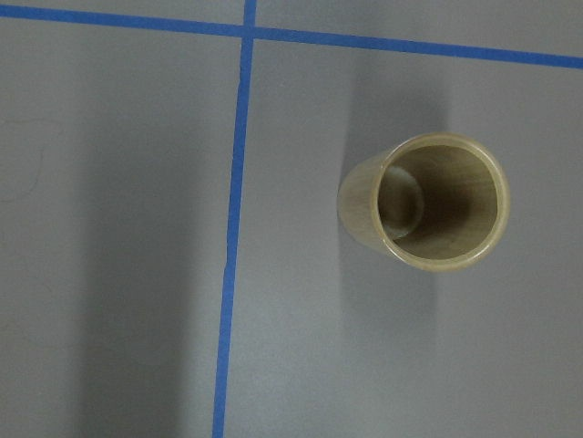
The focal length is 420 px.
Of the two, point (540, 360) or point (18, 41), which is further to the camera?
point (540, 360)

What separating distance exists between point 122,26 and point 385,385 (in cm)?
38.8

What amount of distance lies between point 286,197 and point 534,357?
0.878 feet

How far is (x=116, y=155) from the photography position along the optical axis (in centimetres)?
36.3

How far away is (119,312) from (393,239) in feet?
0.812

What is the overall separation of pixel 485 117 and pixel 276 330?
0.866 feet

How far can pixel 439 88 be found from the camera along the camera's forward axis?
0.369 meters

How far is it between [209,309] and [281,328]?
6.5 centimetres

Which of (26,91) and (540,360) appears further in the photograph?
(540,360)

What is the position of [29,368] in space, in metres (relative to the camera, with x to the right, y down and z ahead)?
(-0.230, 0.132, 0.367)

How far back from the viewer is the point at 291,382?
375 millimetres

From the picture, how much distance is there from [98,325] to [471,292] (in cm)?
33.1

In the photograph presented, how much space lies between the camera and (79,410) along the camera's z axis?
370mm

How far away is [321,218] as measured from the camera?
0.370 metres

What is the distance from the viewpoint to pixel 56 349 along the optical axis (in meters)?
0.368

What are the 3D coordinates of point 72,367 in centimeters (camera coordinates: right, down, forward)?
(-19.3, 13.1, 36.9)

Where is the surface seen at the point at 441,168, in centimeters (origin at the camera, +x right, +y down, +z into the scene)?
(11.1, -3.7, 31.5)

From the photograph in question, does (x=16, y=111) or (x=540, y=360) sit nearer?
(x=16, y=111)

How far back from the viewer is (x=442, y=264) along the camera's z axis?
0.247 metres

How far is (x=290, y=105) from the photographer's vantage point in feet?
1.199

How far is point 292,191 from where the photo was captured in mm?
369
